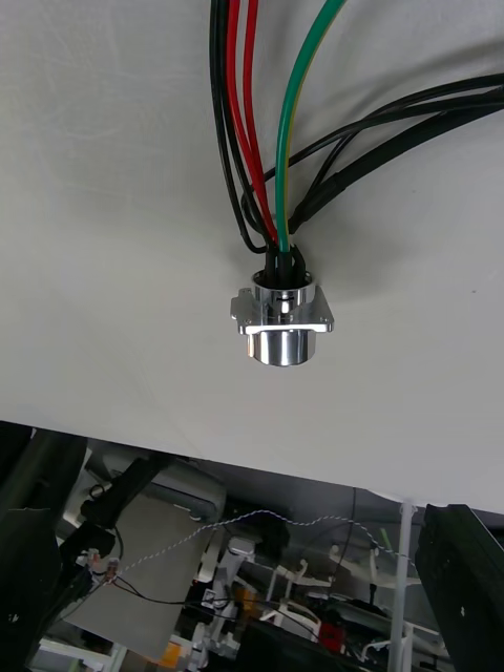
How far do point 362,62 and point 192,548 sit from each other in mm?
1587

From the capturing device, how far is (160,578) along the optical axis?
54.43 inches

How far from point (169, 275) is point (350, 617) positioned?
287.5 cm

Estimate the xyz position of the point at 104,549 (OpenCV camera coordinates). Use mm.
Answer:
(-231, 346, 655)

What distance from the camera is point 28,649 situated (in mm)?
85

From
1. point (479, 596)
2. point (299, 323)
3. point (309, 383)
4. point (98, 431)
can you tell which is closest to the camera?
point (479, 596)

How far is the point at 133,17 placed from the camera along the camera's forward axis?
0.347 ft

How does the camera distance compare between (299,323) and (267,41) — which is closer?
(267,41)

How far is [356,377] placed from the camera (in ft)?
0.607

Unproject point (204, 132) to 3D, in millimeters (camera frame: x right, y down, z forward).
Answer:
(-13, -61, 123)

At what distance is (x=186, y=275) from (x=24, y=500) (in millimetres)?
612

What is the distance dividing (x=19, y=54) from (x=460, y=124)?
0.127 metres

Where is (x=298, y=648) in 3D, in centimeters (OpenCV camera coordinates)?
(16.6, 104.2, 134.9)

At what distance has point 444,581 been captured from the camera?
92 millimetres

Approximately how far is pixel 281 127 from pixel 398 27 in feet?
0.106

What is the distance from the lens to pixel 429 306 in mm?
144

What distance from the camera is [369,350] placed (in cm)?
17.0

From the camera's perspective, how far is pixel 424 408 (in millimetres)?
186

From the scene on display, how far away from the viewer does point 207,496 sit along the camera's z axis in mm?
1263

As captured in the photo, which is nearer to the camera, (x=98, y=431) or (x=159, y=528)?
(x=98, y=431)

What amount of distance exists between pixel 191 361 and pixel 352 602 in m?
2.856

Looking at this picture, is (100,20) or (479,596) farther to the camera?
(100,20)

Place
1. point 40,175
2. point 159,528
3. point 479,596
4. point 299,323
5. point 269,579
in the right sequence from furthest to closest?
point 269,579 → point 159,528 → point 40,175 → point 299,323 → point 479,596
